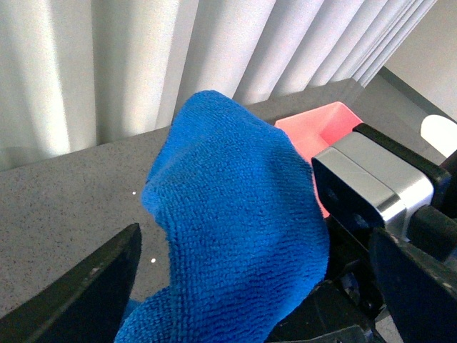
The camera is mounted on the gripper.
gripper centering move for the blue fluffy towel at (229,193): Left by 0.008 m and up by 0.006 m.
the blue fluffy towel at (229,193) forward distance from tips along the gripper's axis: 0.019 m.
